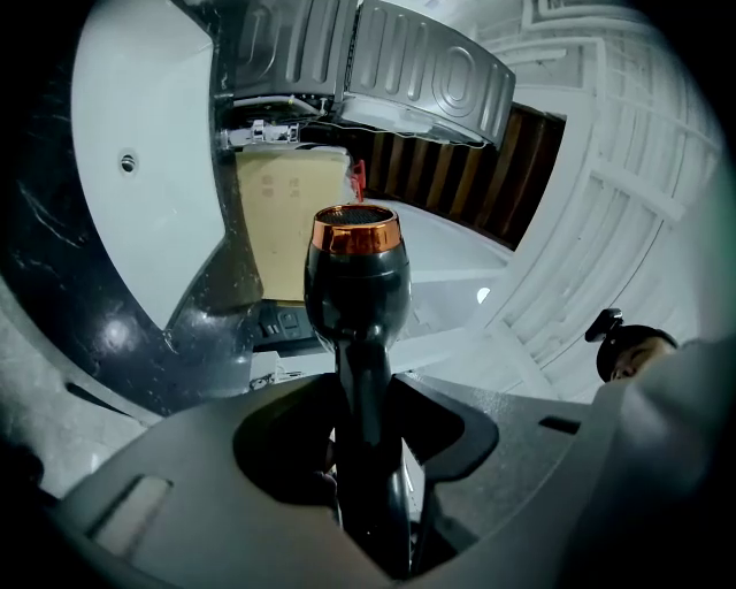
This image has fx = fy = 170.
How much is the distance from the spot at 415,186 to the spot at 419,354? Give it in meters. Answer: 1.88 m.
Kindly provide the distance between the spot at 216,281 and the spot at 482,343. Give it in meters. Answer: 2.47 m.
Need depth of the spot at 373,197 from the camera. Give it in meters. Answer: 2.35 m.
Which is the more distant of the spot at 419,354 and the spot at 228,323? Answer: The spot at 419,354.
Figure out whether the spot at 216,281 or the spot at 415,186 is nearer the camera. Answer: The spot at 216,281.
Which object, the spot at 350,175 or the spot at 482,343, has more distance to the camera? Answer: The spot at 482,343.
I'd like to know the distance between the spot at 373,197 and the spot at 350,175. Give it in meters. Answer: 1.93 m.
